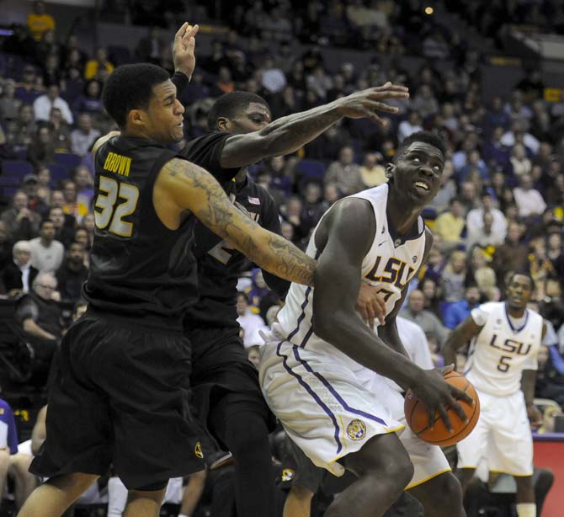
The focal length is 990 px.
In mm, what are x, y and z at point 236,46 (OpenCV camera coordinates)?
(-790, -3715, 17359)

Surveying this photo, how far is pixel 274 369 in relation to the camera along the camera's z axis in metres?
4.23

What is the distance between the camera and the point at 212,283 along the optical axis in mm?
4430

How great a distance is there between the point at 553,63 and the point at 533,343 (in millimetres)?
15460

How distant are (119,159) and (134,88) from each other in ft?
0.92

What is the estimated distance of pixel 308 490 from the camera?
508 cm

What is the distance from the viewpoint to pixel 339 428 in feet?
12.8

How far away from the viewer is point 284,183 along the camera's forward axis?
13.9m

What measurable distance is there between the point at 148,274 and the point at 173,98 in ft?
2.31

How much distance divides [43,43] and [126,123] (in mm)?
11814

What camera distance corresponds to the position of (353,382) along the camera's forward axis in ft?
13.4

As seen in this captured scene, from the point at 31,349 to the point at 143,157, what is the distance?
492cm

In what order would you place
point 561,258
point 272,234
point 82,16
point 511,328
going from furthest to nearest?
point 82,16
point 561,258
point 511,328
point 272,234

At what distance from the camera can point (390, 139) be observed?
16.2 metres

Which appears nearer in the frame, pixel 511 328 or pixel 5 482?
pixel 5 482

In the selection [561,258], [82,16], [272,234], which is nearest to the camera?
[272,234]

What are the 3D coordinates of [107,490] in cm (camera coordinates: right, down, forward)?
(-135, 180, 767)

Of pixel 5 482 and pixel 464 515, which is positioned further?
pixel 5 482

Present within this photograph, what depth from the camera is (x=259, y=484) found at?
4172mm

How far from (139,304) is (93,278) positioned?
0.77 ft

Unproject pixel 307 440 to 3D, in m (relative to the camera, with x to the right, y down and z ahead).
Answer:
(0.10, 0.74, 4.03)

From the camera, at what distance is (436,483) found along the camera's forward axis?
4234 mm

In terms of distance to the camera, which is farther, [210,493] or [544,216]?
[544,216]
